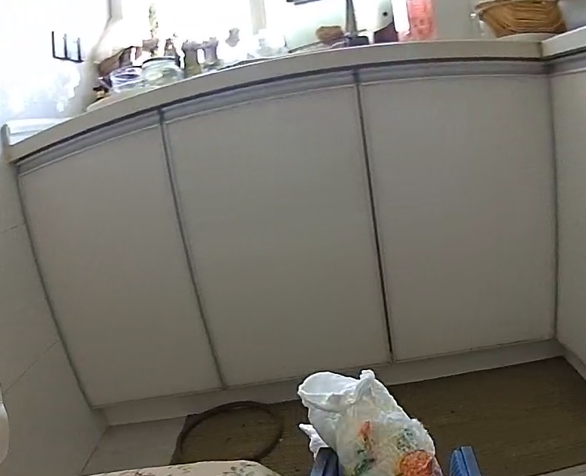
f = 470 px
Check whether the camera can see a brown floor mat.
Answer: yes
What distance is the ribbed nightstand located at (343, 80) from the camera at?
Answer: can't see any ribbed nightstand
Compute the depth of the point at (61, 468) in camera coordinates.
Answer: 0.913 m
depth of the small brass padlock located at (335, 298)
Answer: no small brass padlock in this image
